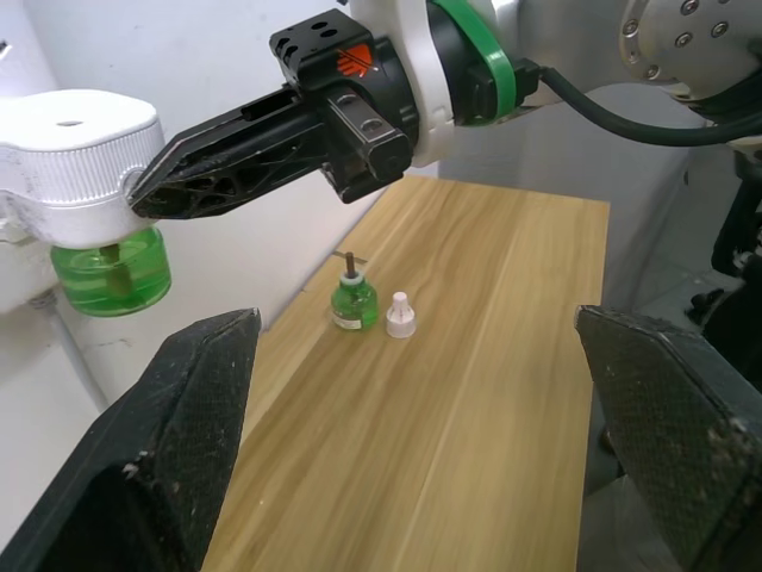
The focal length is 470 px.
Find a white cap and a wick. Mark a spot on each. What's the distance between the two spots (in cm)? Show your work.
White cap: at (400, 315), depth ≈ 43.4 cm
Wick: at (354, 300), depth ≈ 44.0 cm
Gap in the image plane ≈ 4.5 cm
Depth gap = 44.0 − 43.4 = 0.6 cm
Total distance = √(gap in the image plane² + depth gap²) = √(4.5² + 0.6²) = 4.5 cm
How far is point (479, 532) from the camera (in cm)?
30.6
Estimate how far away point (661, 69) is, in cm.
17.9
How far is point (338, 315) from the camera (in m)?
0.449
